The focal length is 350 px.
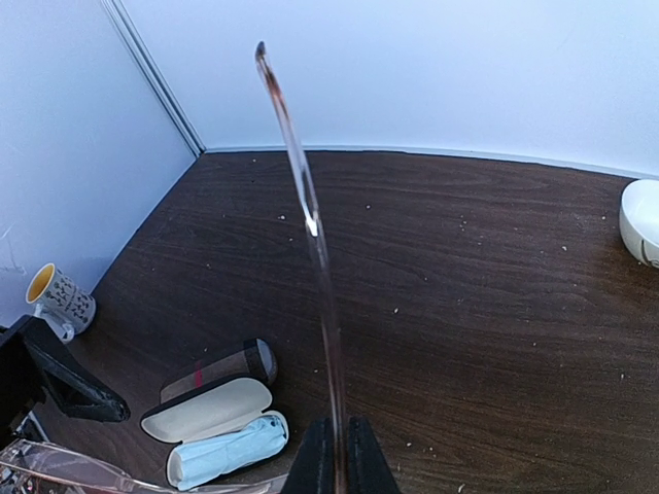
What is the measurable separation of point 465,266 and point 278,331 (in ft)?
0.790

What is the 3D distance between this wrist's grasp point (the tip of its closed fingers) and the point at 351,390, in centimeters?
26.9

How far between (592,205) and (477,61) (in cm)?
25.9

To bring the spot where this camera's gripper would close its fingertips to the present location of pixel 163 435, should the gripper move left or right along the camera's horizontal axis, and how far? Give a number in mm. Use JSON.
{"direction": "left", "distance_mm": 196}

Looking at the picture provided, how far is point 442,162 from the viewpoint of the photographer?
531 millimetres

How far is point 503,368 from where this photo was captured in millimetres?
307

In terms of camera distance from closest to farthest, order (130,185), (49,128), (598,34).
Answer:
(598,34), (49,128), (130,185)

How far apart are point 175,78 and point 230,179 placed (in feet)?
0.960

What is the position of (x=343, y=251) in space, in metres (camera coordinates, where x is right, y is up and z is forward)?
(0.012, -0.010, 0.471)

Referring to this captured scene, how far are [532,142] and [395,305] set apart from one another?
1.131 feet

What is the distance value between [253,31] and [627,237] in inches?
25.34

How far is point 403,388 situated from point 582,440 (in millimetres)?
192

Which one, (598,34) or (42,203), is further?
(42,203)

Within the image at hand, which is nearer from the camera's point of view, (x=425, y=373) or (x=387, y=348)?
(x=425, y=373)

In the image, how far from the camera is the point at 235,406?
1.070ft

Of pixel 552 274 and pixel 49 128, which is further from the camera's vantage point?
pixel 49 128

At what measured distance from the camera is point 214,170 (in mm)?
732

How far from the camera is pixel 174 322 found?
18.71 inches

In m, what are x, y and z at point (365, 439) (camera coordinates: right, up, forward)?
(0.007, -0.048, 0.076)

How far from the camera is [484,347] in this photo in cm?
32.9

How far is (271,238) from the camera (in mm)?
530

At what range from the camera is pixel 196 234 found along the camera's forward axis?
0.599m

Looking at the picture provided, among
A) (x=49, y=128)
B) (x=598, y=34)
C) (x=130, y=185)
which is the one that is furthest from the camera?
(x=130, y=185)

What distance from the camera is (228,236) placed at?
22.23 inches

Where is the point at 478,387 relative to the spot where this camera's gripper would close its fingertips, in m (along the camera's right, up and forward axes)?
(0.140, -0.086, 0.212)

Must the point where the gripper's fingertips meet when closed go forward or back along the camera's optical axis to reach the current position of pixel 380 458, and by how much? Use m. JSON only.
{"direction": "back", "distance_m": 0.024}

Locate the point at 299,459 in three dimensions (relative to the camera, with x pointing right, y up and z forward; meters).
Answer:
(-0.008, -0.049, 0.069)
